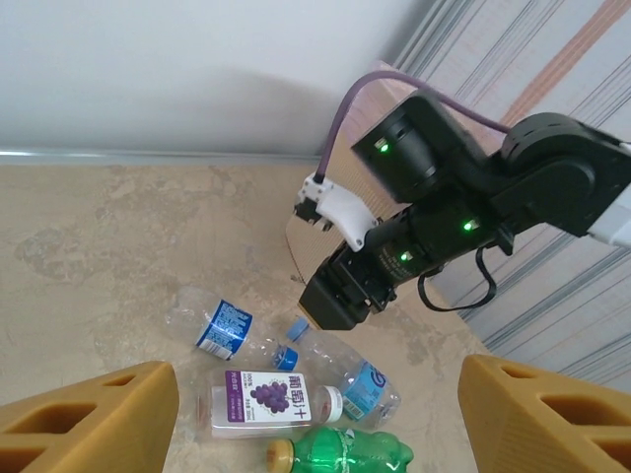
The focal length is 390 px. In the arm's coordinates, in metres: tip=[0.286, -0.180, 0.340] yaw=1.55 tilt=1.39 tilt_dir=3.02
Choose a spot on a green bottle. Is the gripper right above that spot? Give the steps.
Green bottle: pixel (327, 450)
Where the gripper would land: below the picture
Gap right in the picture ≈ 0.163 m
Gap up in the picture ≈ 0.111 m
Picture right, in the arm's axes = (cos(yaw), sin(yaw)) = (cos(1.55), sin(1.55)) = (0.021, 1.000)
Picture up, in the arm's axes = (-sin(yaw), cos(yaw)) = (-1.000, 0.021)
Move = gap right * picture right + gap up * picture up = 0.163 * (0.021, 1.000) + 0.111 * (-1.000, 0.021) = (-0.108, 0.165) m
Target = tip + move = (0.286, -0.180) + (-0.108, 0.165) = (0.178, -0.015) m
Distance to move = sqrt((-0.108)^2 + 0.165^2) = 0.197 m
Lined up (within 0.02 m)? 0.197 >= 0.02, so no
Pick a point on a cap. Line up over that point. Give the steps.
Cap: pixel (279, 448)
Where the gripper would land: below the picture
Gap right in the picture ≈ 0.116 m
Gap up in the picture ≈ 0.107 m
Picture right, in the arm's axes = (cos(yaw), sin(yaw)) = (cos(1.55), sin(1.55)) = (0.021, 1.000)
Picture up, in the arm's axes = (-sin(yaw), cos(yaw)) = (-1.000, 0.021)
Move = gap right * picture right + gap up * picture up = 0.116 * (0.021, 1.000) + 0.107 * (-1.000, 0.021) = (-0.105, 0.118) m
Target = tip + move = (0.286, -0.180) + (-0.105, 0.118) = (0.181, -0.062) m
Distance to move = sqrt((-0.105)^2 + 0.118^2) = 0.158 m
Lined up to begin with (within 0.02 m)? 0.158 >= 0.02, so no
